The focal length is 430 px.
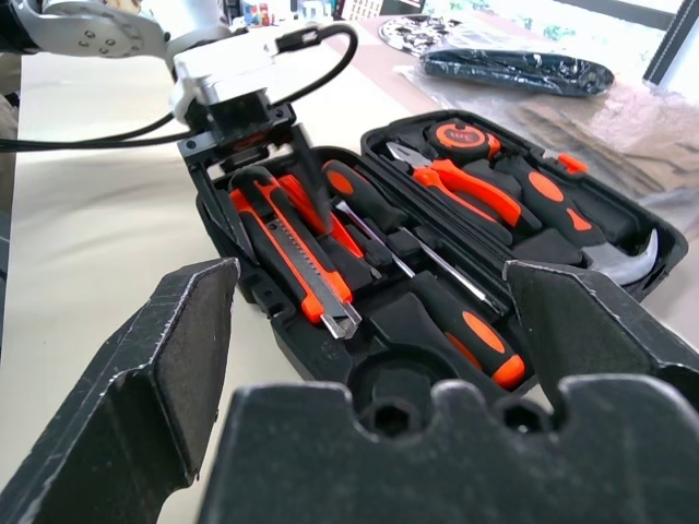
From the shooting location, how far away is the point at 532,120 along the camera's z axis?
0.470 meters

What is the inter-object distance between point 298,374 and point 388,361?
0.052 metres

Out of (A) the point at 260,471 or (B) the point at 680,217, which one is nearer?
(A) the point at 260,471

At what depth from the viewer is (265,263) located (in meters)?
0.261

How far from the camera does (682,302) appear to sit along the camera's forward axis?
304mm

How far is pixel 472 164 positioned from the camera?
14.51 inches

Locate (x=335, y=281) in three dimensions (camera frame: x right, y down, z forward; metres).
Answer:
(-0.005, 0.012, 0.252)

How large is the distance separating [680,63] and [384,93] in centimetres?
62.0

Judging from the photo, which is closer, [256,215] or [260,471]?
[260,471]

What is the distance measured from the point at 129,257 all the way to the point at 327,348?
0.534 feet

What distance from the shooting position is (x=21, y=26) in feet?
0.946

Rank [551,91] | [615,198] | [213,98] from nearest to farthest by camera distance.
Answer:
[213,98], [615,198], [551,91]

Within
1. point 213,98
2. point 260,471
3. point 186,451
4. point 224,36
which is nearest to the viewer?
point 260,471

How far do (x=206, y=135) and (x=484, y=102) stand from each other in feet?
1.240

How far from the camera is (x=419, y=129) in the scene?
0.418m

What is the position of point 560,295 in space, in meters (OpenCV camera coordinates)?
(0.040, 0.006, 0.079)

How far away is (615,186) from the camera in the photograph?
1.305 ft

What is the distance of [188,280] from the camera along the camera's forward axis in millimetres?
76

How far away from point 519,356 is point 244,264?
0.168m

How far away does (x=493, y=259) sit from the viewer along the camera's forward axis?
28.0cm

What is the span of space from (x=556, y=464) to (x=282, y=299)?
0.213 m

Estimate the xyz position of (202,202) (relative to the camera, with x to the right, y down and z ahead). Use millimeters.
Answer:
(-94, -38, 283)
